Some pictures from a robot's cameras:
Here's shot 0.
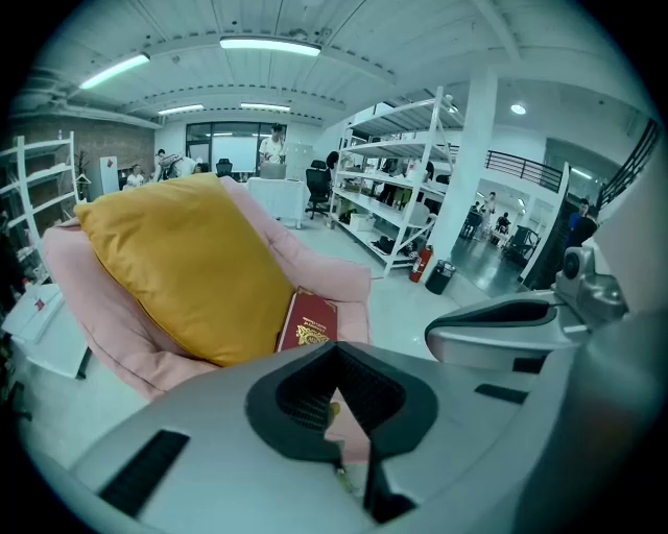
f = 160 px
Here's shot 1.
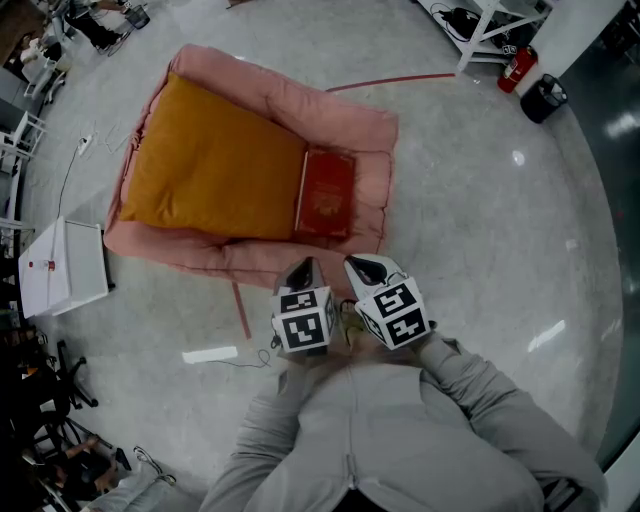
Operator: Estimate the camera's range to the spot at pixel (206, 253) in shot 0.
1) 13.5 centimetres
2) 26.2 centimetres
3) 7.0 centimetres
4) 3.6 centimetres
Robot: 2)
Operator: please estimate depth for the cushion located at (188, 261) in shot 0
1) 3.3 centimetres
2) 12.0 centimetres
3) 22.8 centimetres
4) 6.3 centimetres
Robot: 3)
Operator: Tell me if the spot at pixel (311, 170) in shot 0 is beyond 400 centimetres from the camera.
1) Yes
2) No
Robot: 2)
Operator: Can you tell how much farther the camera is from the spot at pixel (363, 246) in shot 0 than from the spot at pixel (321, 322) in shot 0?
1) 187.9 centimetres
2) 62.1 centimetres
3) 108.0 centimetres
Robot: 1)
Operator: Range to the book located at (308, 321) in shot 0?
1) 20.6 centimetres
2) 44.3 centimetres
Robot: 2)
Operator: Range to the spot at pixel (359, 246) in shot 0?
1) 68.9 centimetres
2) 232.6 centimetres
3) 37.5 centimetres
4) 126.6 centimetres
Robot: 2)
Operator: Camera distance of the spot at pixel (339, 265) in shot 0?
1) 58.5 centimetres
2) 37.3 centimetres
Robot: 1)
